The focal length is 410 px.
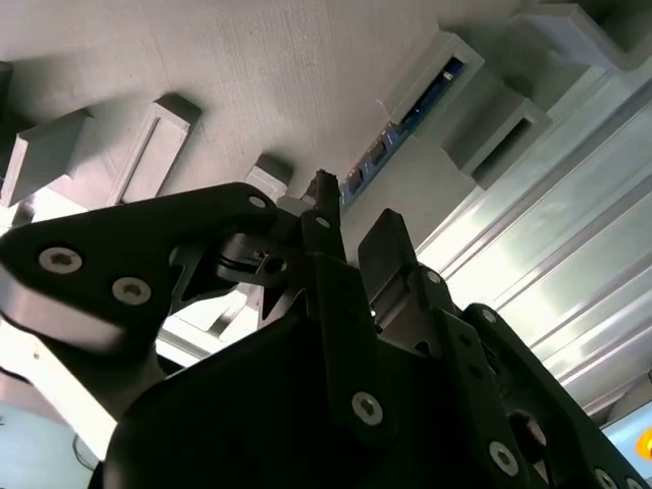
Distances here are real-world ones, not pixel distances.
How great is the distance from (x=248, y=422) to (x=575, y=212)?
7.71 inches

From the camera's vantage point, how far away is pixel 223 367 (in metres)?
0.07

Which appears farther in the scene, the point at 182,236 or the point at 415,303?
the point at 415,303

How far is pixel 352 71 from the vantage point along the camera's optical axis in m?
0.16

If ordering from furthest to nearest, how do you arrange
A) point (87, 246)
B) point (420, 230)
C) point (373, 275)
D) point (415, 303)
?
point (420, 230)
point (373, 275)
point (415, 303)
point (87, 246)

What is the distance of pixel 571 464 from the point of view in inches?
3.27

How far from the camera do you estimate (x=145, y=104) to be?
0.17 m

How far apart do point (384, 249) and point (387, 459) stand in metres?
0.08

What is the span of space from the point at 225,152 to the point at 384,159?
0.07 meters

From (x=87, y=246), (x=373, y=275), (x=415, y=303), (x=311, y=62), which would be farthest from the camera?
(x=311, y=62)

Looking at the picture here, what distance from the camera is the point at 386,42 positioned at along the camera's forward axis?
0.512 ft

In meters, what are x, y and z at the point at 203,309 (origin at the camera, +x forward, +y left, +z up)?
(0.236, 0.071, -0.040)

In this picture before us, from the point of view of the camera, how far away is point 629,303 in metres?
0.23

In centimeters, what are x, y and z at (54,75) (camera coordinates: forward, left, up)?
(16.5, 11.2, 6.8)

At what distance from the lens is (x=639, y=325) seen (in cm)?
23.4

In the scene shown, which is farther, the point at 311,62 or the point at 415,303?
the point at 311,62

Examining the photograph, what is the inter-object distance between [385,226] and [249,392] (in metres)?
0.10

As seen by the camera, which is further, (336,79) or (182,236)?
(336,79)

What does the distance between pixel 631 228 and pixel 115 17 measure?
25.2 cm

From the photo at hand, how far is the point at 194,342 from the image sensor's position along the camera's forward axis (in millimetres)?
251

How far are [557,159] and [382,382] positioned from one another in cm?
16.0

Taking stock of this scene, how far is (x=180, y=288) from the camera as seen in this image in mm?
93

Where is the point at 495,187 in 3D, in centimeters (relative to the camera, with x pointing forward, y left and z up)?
(19.2, -8.2, 2.5)
